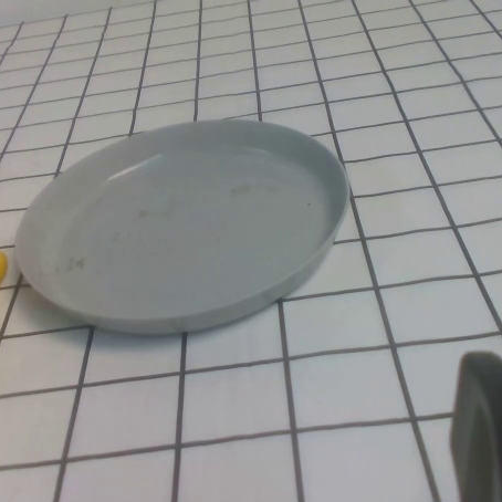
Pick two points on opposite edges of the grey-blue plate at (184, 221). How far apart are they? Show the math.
True size ≈ 18.7 cm
Edge pixels: (19, 268), (348, 189)
Size in pixels = √((348 − 19)² + (268 − 189)²) = 338 px
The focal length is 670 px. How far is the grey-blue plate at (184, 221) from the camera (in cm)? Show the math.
Distance from the camera = focal length × true size ÷ size in pixels = 670 × 18.7 ÷ 338 = 37.1 cm
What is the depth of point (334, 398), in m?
0.288
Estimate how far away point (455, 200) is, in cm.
38.4
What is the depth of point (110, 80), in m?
0.586
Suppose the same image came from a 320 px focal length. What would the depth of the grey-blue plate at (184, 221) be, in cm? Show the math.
Distance from the camera = focal length × true size ÷ size in pixels = 320 × 18.7 ÷ 338 = 17.7 cm
